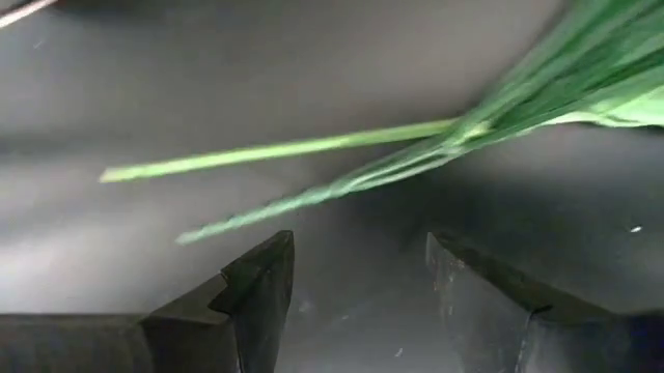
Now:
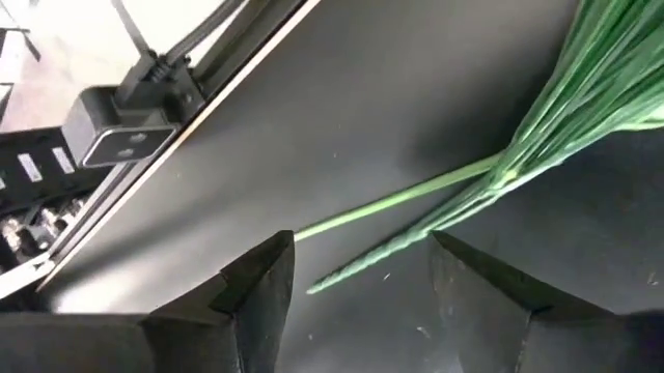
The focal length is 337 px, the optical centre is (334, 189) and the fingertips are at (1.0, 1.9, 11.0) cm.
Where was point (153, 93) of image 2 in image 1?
out of view
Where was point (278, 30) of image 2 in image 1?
out of view
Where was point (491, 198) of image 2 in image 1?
[440, 158]
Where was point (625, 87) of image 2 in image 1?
[613, 60]
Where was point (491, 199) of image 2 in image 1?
[440, 160]
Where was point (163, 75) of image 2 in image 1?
out of view
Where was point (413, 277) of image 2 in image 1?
[317, 238]
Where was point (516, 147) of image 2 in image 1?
[494, 99]
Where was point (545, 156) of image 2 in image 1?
[519, 118]
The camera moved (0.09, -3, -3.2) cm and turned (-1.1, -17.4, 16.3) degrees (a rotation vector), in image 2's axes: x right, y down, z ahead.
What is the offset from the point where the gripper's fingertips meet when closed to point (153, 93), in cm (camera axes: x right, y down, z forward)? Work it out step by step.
In image 1: out of view, so can't triangulate
Depth ≈ 18.7 cm
Right of the camera ≈ -10.2 cm
Down from the camera ≈ -5.4 cm
From the fingertips = (right, down, depth) - fingertips = (-10.2, -5.4, 18.7) - (1.0, 1.9, 11.0) = (-11.2, -7.3, 7.7) cm
Would the fingertips close on that exact spot? no
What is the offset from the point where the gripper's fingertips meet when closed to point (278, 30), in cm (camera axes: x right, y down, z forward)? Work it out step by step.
In image 1: out of view, so can't triangulate
Depth ≈ 16.6 cm
Right of the camera = (x - centre x) · depth / focal length = (278 - 334) · 16.6 / 337 = -2.8 cm
Down from the camera = (y - centre y) · depth / focal length = (30 - 189) · 16.6 / 337 = -7.8 cm
From the fingertips = (right, down, depth) - fingertips = (-2.8, -7.8, 16.6) - (1.0, 1.9, 11.0) = (-3.8, -9.7, 5.6) cm
Would the fingertips close on that exact spot? no
